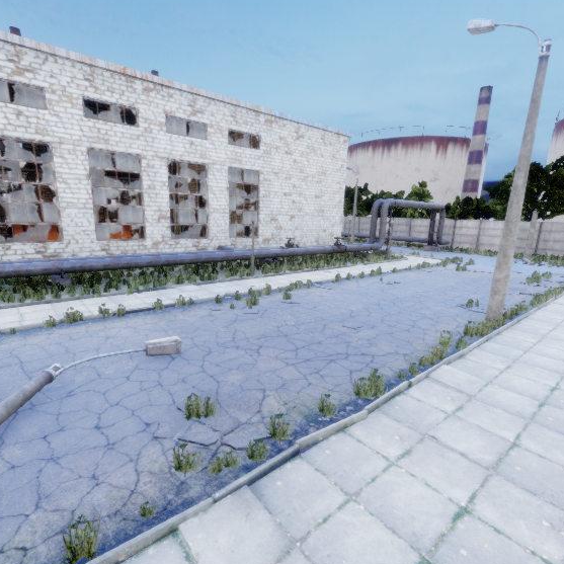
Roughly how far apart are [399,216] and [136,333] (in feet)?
164

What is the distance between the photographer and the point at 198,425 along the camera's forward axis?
5507 mm

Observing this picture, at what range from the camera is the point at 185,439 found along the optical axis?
5.07 m

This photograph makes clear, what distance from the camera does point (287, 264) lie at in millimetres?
23073

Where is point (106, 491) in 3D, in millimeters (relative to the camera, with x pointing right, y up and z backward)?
(-2302, -2754, -4114)

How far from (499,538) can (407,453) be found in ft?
4.85

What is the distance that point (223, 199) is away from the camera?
23994mm

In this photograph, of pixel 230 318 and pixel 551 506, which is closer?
pixel 551 506

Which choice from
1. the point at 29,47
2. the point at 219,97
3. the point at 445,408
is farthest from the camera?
the point at 219,97

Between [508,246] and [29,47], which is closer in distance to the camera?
[508,246]

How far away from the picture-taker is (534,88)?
1056cm

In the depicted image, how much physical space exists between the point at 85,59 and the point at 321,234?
69.4 feet

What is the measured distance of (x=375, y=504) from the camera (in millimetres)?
4073

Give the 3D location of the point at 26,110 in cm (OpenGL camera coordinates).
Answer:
(-1261, 841, -1619)

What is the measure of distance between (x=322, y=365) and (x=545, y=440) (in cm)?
434

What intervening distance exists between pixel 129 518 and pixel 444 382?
21.3 ft

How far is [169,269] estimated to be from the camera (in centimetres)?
1999

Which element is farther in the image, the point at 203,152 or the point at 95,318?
the point at 203,152

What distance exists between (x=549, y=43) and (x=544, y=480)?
1233 cm

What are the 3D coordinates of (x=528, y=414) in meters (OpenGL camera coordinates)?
(4.73, -2.56, -6.19)

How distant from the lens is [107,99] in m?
18.3

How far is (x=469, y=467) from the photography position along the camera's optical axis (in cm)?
478

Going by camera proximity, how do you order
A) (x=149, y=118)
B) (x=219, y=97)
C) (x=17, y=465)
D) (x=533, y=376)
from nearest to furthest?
(x=17, y=465) < (x=533, y=376) < (x=149, y=118) < (x=219, y=97)
